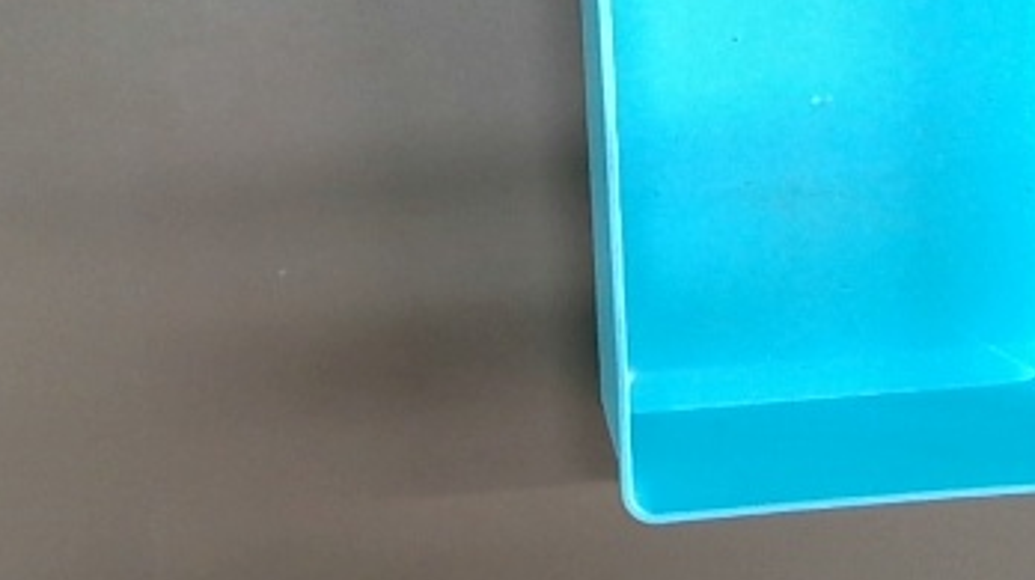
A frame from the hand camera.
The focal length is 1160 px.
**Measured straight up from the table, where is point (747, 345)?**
Relative to the table, the height of point (747, 345) is 0.0 cm.

